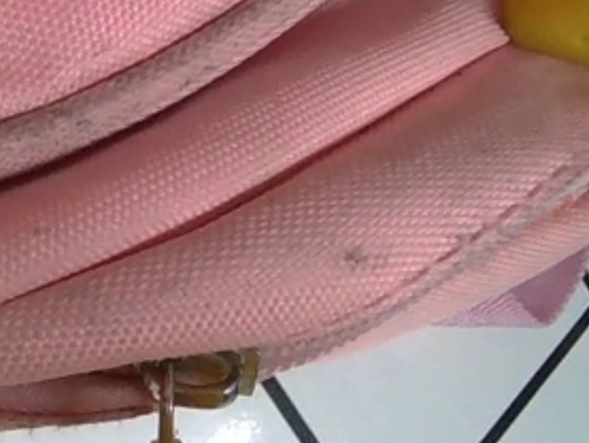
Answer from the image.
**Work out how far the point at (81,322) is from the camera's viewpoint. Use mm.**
About 75 mm.

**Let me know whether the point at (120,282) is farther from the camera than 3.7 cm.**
Yes.

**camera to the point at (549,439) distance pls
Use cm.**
About 23.7 cm.

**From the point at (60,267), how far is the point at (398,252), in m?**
About 0.037 m.

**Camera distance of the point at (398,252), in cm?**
About 9.4 cm.

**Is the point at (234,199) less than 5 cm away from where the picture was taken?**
No.

